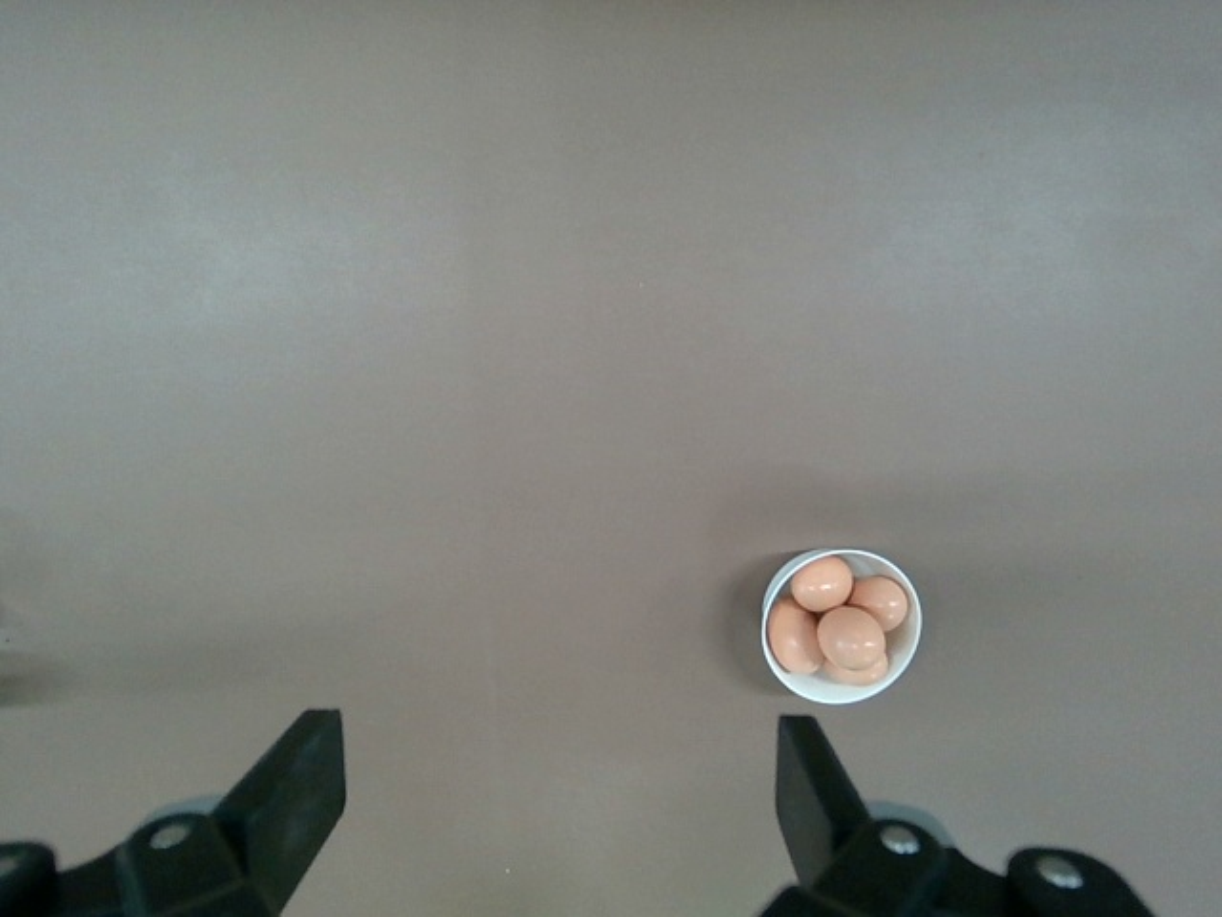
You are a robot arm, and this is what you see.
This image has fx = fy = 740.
The real width of the smooth tan egg seen at x=791, y=625 is roughly 3.4 cm.
The distance separating the bowl seen at x=812, y=686 and the tan-brown egg seen at x=875, y=593 is roughly 8.3 cm.
Measured end to end, the smooth tan egg seen at x=791, y=625 is approximately 5.5 cm.
From the lens, the bowl is about 54.3 cm away.
The z-distance from the camera to the tan-brown egg seen at x=875, y=593 is 53.6 cm.
